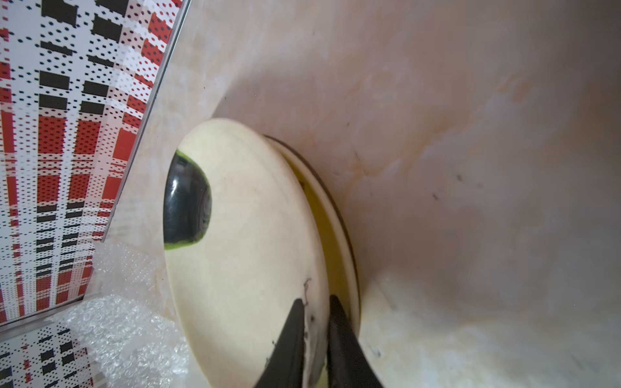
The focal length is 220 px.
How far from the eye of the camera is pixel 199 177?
154 mm

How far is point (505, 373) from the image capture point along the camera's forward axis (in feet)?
0.267

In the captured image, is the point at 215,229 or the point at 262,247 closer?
the point at 262,247

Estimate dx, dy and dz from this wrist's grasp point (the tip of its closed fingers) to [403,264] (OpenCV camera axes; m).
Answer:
(0.041, -0.019, 0.004)

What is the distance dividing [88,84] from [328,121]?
0.327 meters

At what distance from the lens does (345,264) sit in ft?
0.325

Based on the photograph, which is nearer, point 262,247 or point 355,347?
point 355,347

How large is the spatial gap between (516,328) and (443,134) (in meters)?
0.072

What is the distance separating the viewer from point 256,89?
15.1 centimetres

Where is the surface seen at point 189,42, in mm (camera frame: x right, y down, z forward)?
(-117, -131, 206)

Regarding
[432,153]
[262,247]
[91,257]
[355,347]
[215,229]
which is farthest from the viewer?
[91,257]

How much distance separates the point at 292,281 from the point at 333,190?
52 mm

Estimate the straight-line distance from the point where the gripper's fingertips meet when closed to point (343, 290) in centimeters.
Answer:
1.6

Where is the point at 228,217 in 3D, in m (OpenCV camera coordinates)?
(-0.057, 0.017, 0.149)

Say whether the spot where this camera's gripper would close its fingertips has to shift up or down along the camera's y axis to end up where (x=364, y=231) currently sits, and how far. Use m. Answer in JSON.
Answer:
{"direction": "up", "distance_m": 0.032}

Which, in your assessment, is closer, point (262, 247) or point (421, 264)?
point (421, 264)

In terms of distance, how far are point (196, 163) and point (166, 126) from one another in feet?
0.429

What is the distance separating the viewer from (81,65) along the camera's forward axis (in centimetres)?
24.5

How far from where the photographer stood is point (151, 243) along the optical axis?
0.892ft

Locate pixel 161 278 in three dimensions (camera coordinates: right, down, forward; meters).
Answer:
(-0.178, 0.097, 0.256)

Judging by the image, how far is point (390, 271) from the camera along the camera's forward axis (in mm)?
102

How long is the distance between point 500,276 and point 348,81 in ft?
0.331

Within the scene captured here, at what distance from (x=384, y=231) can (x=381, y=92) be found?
61 mm

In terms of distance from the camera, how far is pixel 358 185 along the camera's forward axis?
0.109 meters

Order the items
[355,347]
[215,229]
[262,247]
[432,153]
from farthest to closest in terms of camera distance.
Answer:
[215,229] → [262,247] → [432,153] → [355,347]

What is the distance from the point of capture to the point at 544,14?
7.2 centimetres

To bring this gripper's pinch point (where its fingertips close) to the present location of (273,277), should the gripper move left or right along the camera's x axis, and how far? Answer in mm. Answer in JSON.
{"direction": "left", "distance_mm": 24}
